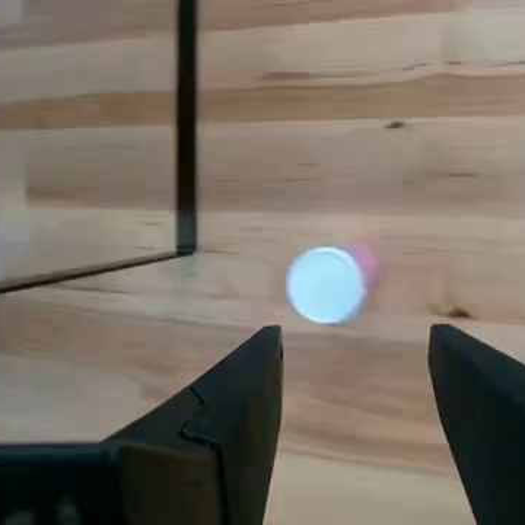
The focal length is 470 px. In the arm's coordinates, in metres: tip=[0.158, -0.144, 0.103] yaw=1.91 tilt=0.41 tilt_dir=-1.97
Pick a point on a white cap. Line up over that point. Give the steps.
White cap: at (327, 290)
Going straight down, the gripper lands at: (420, 282)
Error right in the image ~ -0.026 m
Error up in the image ~ 0.004 m
Image right, in the arm's axes = (cos(yaw), sin(yaw)) = (cos(1.91), sin(1.91)) = (-0.333, 0.943)
Image up, in the arm's axes = (-sin(yaw), cos(yaw)) = (-0.943, -0.333)
Move = error right * image right + error up * image up = -0.026 * (-0.333, 0.943) + 0.004 * (-0.943, -0.333) = (0.005, -0.026) m
Goal = tip + move = (0.158, -0.144) + (0.005, -0.026) = (0.163, -0.170) m
Distance to move = sqrt(0.005**2 + (-0.026)**2) = 0.026 m
Lined up before moving (within 0.02 m)? 0.026 >= 0.02, so no
